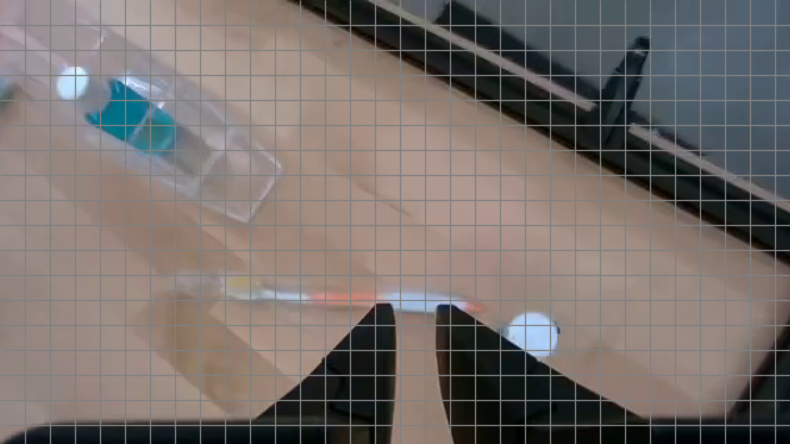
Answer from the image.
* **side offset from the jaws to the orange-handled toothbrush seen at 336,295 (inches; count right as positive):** -1.6
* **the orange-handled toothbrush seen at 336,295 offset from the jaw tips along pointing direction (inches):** 7.5
